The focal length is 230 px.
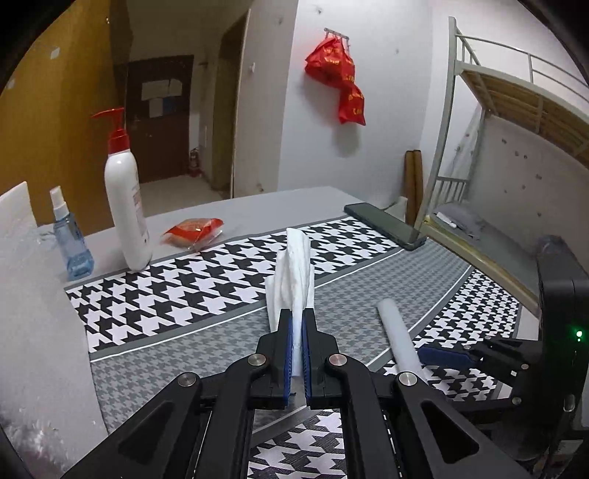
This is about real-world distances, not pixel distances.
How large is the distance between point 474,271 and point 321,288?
30.1 cm

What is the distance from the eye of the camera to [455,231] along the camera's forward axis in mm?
1125

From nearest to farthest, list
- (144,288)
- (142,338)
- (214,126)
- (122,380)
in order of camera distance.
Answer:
(122,380)
(142,338)
(144,288)
(214,126)

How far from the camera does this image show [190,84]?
2413 millimetres

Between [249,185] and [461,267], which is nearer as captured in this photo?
[461,267]

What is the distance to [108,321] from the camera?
0.17m

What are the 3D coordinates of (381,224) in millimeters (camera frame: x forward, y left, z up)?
(386, -153, 56)

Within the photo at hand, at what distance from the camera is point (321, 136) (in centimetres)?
129.3

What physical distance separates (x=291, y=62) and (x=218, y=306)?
1320 millimetres

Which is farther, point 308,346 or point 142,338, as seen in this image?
point 142,338

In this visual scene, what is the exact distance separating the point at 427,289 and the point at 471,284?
10.5cm

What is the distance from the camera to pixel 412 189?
197.9 cm

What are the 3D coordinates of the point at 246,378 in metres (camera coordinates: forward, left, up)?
(0.064, 0.016, -0.039)

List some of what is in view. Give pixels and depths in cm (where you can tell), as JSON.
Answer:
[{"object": "dark phone", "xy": [386, 225], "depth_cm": 38.6}, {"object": "small blue spray bottle", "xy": [71, 239]}, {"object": "metal bunk bed", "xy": [515, 110]}, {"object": "table", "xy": [257, 206], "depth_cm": 42.3}, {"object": "white pump bottle", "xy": [125, 206], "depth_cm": 19.2}, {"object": "red snack packet", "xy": [194, 228], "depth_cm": 29.1}]

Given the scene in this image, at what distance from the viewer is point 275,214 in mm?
403

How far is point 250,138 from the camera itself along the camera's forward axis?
4.933ft

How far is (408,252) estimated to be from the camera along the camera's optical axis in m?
0.34

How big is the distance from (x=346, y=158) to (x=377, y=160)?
35.9 centimetres
